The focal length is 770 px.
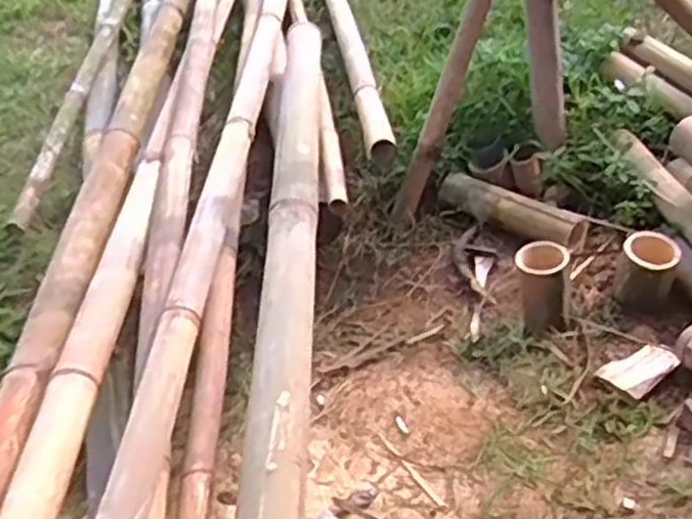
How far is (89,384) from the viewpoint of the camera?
0.936 m

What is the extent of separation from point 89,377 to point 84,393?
0.023 metres

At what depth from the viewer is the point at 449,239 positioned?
134.7cm

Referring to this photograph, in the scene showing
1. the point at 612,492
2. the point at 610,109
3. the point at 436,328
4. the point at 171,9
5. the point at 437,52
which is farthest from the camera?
the point at 171,9

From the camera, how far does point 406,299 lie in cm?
126.8

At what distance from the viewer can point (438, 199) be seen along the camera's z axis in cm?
138.4

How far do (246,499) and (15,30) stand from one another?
1778 mm

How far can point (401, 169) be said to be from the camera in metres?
1.379

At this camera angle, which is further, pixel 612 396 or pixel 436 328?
pixel 436 328

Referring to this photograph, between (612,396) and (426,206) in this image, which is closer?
(612,396)

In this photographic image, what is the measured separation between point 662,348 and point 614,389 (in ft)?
0.358

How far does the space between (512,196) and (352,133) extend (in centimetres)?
39.8

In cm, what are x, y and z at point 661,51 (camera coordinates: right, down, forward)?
(59.6, -39.3, 138.7)

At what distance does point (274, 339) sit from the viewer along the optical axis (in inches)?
35.73

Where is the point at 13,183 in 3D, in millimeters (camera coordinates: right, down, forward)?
(-639, -148, 1659)

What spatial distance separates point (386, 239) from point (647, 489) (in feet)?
2.094

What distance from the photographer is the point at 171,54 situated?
5.669 ft

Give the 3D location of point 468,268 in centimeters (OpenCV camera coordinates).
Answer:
(20.6, 1.5, 126.8)

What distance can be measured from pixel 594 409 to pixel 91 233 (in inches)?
29.83

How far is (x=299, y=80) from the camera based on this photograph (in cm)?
150.4

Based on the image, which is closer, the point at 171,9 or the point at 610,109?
the point at 610,109

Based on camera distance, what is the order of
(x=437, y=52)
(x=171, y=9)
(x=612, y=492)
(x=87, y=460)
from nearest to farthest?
(x=612, y=492), (x=87, y=460), (x=437, y=52), (x=171, y=9)

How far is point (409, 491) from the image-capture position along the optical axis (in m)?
0.964
